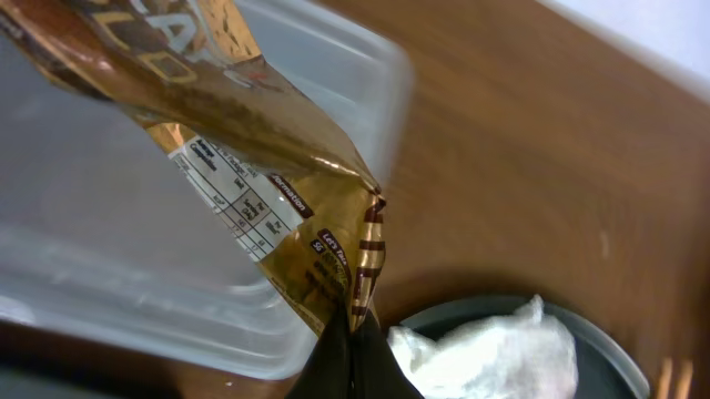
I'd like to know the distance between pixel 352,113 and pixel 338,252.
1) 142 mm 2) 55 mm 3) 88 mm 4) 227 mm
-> 4
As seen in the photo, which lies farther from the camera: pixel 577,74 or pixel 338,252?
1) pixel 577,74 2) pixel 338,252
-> 1
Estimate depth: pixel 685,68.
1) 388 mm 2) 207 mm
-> 1
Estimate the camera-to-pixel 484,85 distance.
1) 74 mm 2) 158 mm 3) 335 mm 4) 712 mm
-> 3
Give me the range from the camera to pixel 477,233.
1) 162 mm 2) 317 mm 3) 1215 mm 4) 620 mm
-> 2
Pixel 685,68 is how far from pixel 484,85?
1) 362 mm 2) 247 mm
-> 2
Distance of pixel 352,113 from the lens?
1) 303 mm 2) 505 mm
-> 1
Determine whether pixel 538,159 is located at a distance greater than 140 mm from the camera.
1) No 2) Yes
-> 2
